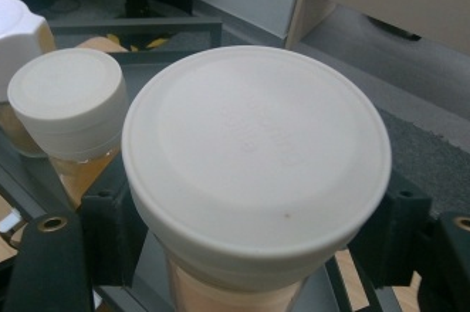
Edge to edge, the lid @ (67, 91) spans 5 centimeters.
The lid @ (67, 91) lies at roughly 14 centimeters from the camera.
